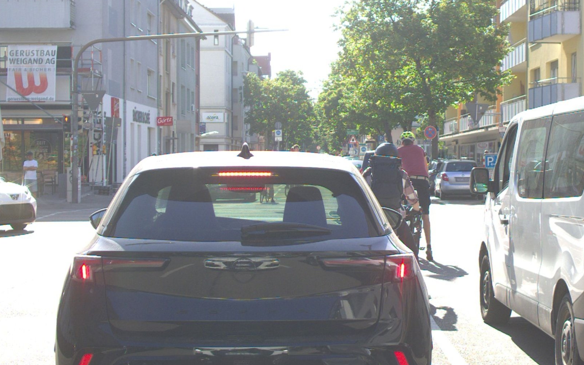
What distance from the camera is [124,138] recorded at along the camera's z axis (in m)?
47.2

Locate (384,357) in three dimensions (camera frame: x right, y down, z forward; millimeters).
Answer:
(417, 783, 5585)

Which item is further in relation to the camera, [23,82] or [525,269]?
[23,82]

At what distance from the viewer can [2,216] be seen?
83.4 ft

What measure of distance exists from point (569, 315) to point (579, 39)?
4379cm

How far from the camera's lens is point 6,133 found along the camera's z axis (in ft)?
143

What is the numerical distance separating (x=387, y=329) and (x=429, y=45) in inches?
1917

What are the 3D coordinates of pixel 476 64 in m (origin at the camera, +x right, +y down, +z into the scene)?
(8.05, -5.11, 54.01)

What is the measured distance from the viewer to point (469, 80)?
199 ft

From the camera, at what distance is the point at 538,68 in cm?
5995

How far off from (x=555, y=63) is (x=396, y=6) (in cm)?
764

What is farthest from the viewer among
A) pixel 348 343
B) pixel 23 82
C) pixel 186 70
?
pixel 186 70

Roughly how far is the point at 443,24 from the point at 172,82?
1950 cm

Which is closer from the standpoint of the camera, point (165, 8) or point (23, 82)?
point (23, 82)

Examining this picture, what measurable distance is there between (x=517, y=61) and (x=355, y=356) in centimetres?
6254

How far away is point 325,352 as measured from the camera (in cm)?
545

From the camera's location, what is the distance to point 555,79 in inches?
2196

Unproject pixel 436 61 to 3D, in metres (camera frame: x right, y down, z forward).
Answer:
(6.79, -5.65, 58.31)

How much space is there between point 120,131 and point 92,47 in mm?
3519

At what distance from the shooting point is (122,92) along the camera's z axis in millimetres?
49787

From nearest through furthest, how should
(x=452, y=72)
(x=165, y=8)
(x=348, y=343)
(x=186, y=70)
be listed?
(x=348, y=343)
(x=452, y=72)
(x=165, y=8)
(x=186, y=70)

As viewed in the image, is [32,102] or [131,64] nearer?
[32,102]

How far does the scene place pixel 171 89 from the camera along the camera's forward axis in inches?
2652
